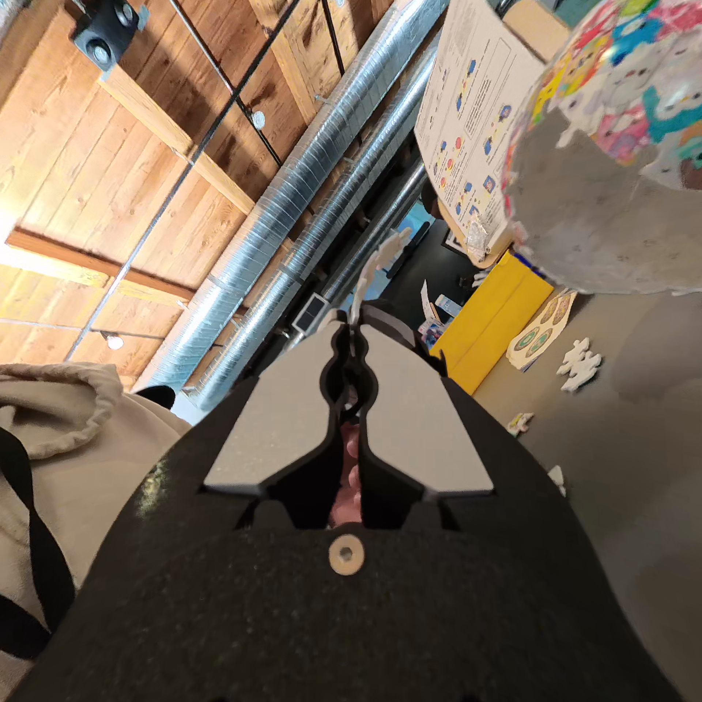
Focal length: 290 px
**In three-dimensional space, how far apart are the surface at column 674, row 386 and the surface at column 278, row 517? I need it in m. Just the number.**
0.181

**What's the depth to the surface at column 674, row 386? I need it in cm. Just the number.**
13.5

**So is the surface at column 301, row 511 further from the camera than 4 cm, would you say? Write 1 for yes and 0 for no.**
1

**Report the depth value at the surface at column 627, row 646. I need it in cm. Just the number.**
4.3

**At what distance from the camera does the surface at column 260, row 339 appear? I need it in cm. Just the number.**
404.2

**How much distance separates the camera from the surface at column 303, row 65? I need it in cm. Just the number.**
262.6

